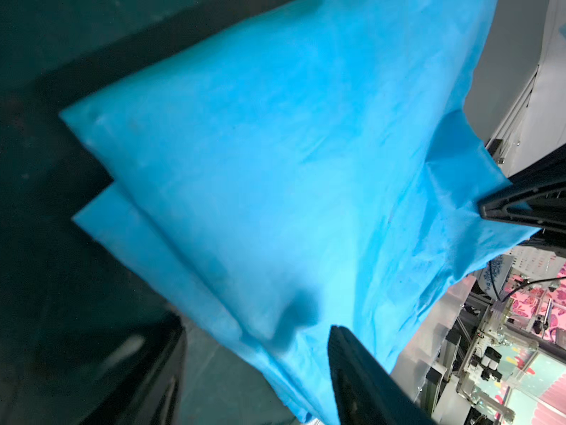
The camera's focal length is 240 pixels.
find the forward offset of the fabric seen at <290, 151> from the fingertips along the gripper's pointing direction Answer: 0.9 cm
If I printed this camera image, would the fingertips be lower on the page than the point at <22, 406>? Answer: no
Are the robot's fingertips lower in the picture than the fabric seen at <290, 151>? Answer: yes
